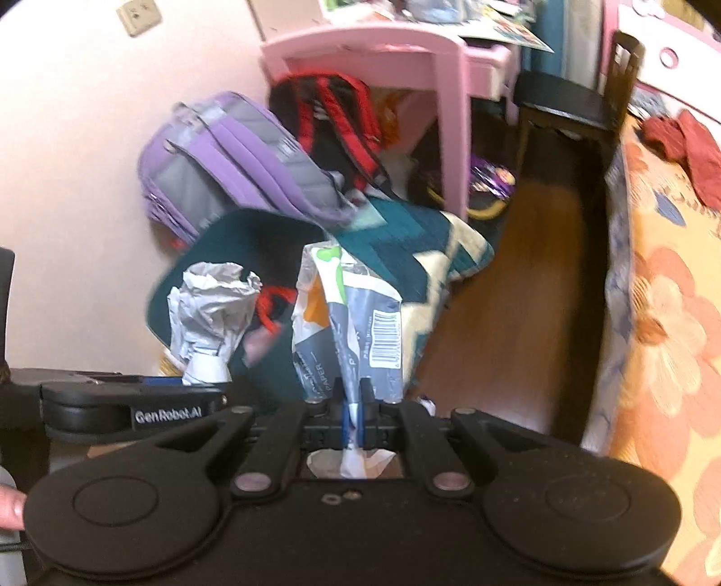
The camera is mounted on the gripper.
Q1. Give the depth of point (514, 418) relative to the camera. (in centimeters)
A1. Approximately 81.1cm

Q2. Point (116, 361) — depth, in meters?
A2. Approximately 0.617m

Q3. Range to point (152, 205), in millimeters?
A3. Approximately 526mm

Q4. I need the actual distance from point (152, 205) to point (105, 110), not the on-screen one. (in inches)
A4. Approximately 8.9in

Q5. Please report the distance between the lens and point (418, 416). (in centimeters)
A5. Approximately 9.2cm

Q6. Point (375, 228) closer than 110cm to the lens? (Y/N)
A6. Y

